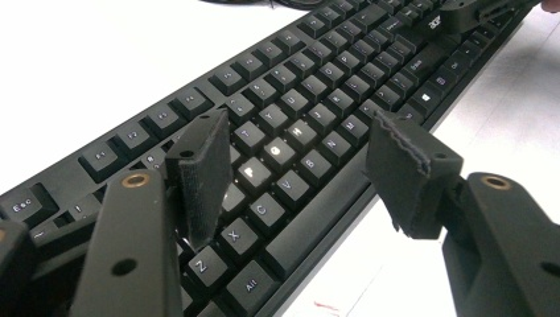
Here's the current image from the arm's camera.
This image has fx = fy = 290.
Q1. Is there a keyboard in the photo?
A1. Yes, there is.

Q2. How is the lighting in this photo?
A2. The scene is brightly lit, and the white surface looks washed out in places.

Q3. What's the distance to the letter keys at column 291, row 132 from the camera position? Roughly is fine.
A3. That's 17 centimeters.

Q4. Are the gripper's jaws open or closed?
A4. The gripper's jaws are open, with a gap between them.

